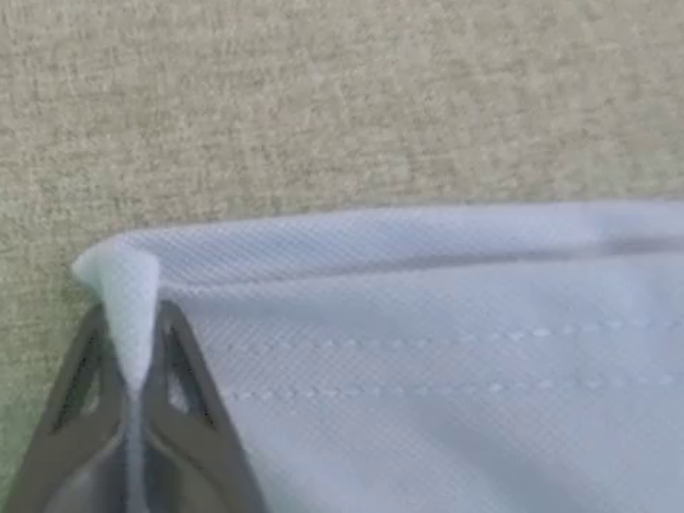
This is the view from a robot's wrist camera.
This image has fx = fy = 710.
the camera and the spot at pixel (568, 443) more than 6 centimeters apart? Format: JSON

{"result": true}

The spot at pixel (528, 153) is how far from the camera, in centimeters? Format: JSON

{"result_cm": 12.1}

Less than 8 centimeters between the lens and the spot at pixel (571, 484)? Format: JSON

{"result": false}

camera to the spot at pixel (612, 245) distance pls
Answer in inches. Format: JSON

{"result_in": 4.7}

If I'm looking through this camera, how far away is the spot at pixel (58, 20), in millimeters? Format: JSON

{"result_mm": 103}

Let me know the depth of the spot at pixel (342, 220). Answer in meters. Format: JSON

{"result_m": 0.109}

